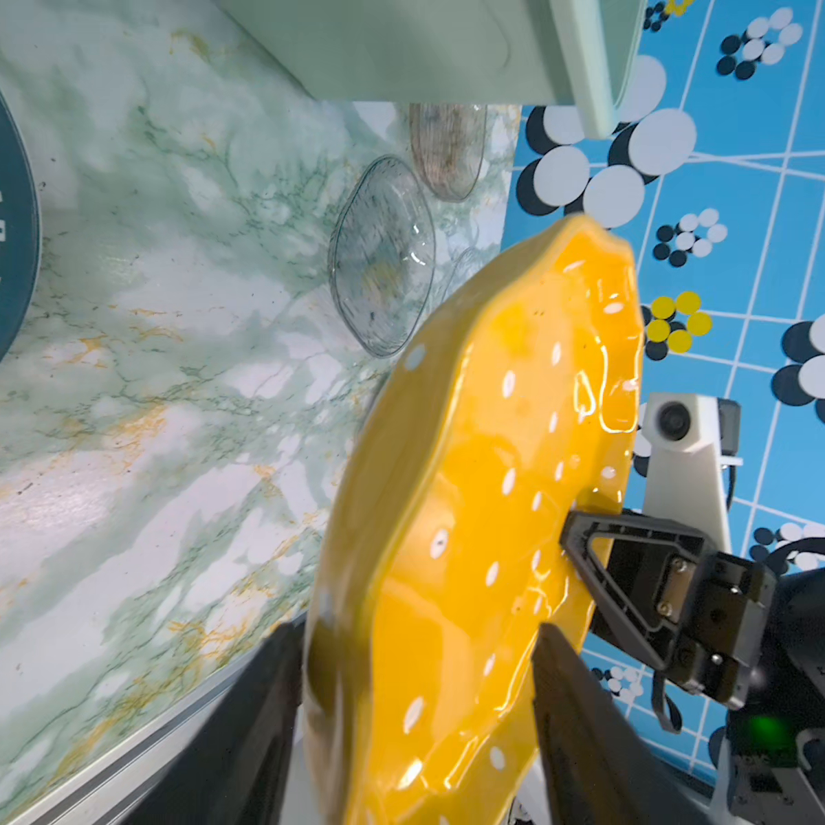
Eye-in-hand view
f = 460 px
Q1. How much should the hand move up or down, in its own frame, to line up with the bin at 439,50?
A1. Up by 124 millimetres.

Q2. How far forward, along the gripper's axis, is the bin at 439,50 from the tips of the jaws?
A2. About 208 millimetres.

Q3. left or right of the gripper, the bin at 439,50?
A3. Right.

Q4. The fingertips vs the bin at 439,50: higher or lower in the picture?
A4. Lower.

